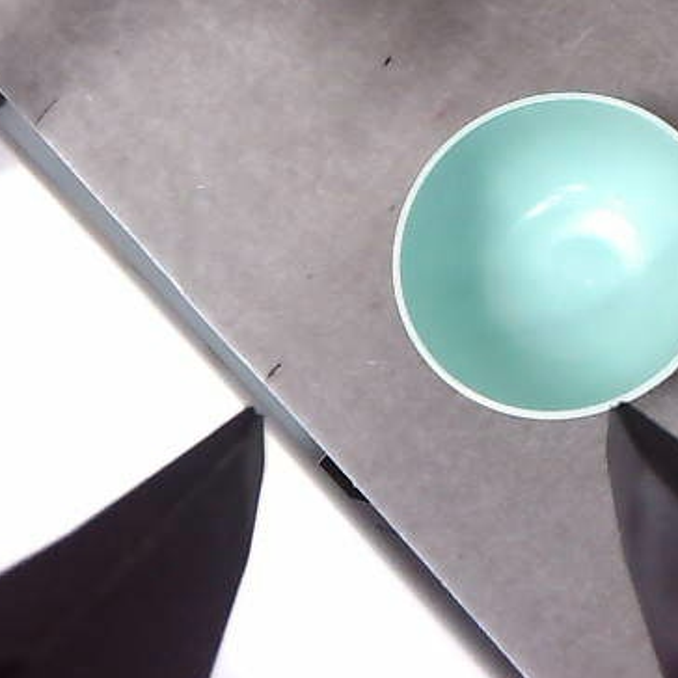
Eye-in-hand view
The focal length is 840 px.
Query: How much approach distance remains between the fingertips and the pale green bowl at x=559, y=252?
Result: 22 centimeters
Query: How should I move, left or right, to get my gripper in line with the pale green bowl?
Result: right
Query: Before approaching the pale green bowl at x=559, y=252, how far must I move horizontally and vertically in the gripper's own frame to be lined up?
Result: right: 5 centimeters; down: 6 centimeters
